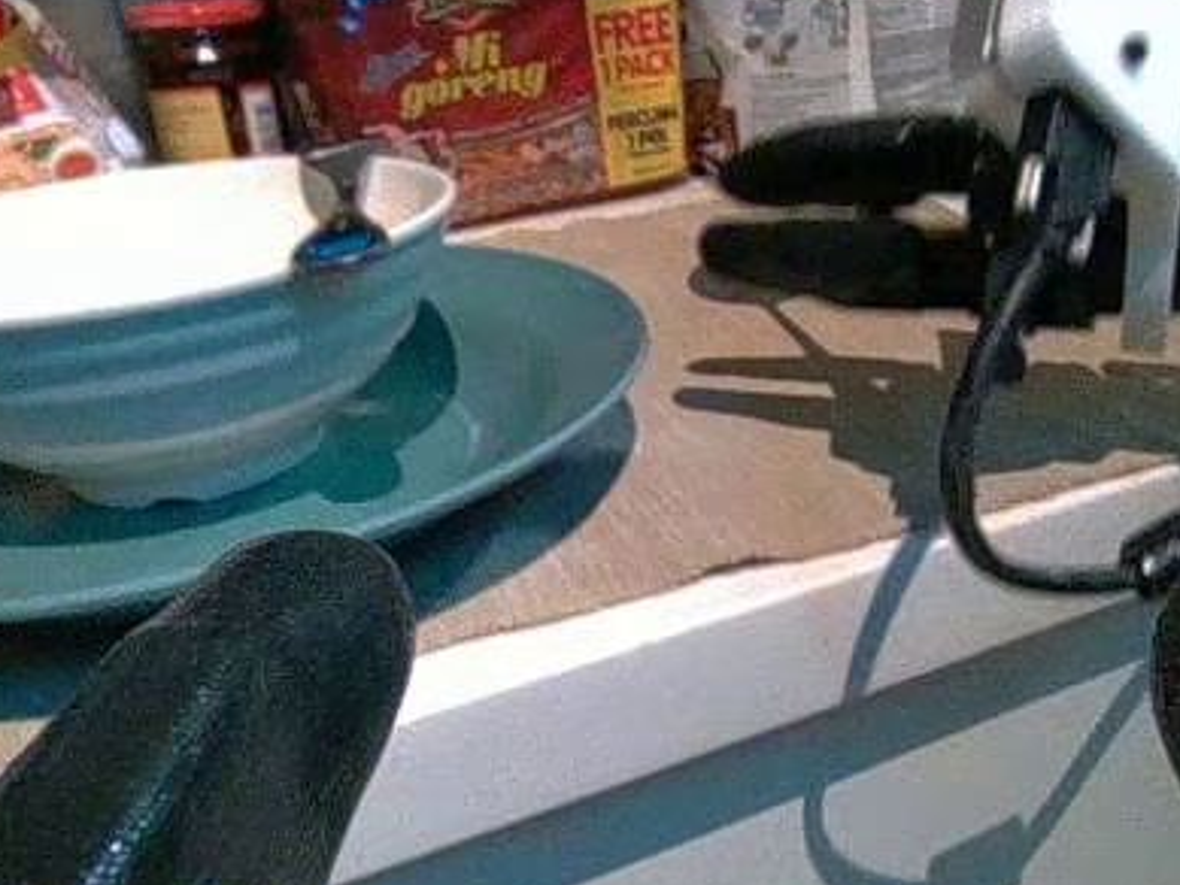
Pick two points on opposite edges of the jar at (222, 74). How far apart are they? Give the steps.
Actual size ≈ 5.6 cm
Edge pixels: (149, 85), (270, 68)
Size in pixels = √((270 - 149)² + (85 - 68)²) = 122 px
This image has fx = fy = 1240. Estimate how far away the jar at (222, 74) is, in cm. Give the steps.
Distance = focal length · actual size / size in pixels = 1240 · 5.6 / 122 = 56.9 cm
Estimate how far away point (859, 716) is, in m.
0.324
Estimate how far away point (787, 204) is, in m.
0.342
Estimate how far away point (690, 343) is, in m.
0.415
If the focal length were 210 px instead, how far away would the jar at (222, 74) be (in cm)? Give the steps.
Distance = focal length · actual size / size in pixels = 210 · 5.6 / 122 = 9.6 cm
